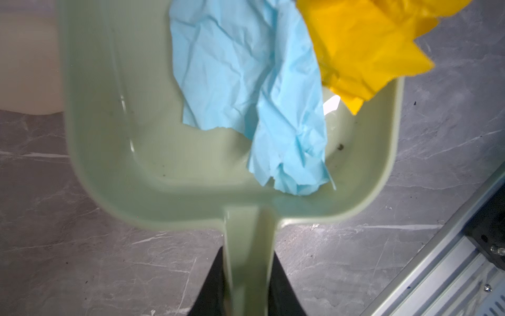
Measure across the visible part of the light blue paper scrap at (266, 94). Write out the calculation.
Real size ≈ 6.3 cm
Opposite edges: (184, 103), (321, 89)
Apparent size = √((321 - 184)² + (103 - 89)²) = 138 px
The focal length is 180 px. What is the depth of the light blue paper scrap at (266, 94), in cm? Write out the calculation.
Distance = focal length × real size / apparent size = 180 × 6.3 / 138 = 8.2 cm
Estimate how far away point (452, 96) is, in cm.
24.6
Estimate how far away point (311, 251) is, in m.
0.243
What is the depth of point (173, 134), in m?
0.091
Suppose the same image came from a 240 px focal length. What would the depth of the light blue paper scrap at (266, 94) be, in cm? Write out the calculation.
Distance = focal length × real size / apparent size = 240 × 6.3 / 138 = 11.0 cm
